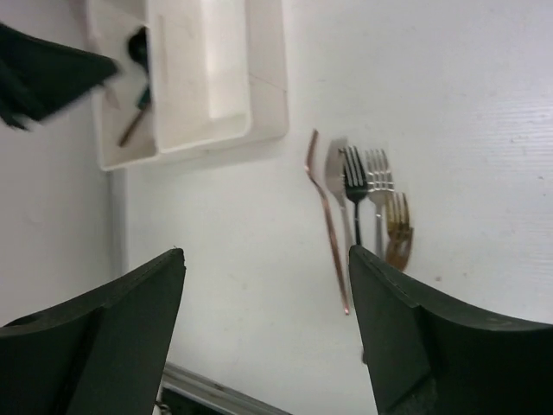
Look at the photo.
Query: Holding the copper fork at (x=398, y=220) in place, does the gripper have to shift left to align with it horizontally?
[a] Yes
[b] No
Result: [b]
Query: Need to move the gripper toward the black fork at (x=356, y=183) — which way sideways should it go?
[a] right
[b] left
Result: [a]
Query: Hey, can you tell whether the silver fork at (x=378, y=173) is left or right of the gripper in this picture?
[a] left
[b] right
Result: [b]
